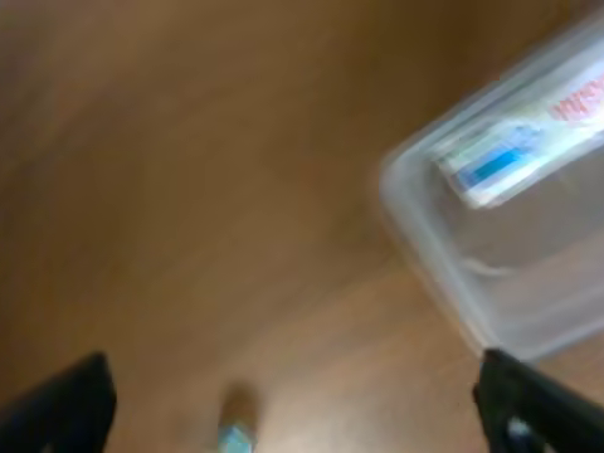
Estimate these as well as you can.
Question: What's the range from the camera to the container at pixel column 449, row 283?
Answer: 32.8 centimetres

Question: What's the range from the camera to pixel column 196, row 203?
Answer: 38.2 centimetres

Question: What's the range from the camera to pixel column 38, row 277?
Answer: 44.6 centimetres

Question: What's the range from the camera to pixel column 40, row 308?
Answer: 44.9 centimetres

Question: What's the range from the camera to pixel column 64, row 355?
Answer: 44.7 centimetres

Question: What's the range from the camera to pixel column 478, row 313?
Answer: 32.5 centimetres

